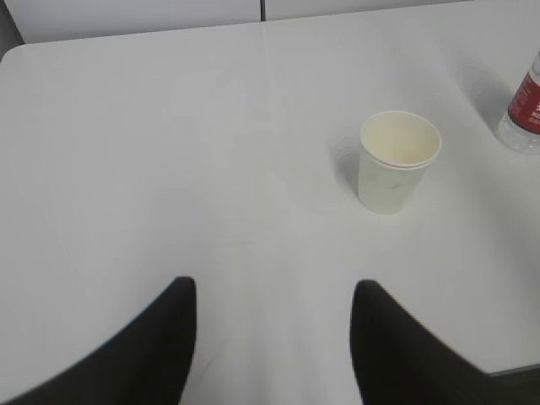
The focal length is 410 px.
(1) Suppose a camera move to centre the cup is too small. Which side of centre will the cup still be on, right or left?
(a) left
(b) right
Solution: (b) right
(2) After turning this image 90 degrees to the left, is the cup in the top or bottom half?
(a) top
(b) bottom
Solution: (a) top
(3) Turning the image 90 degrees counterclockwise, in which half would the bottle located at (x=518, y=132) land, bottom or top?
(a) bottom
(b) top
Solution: (b) top
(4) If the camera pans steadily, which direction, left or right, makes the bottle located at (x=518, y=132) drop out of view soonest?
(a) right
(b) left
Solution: (b) left
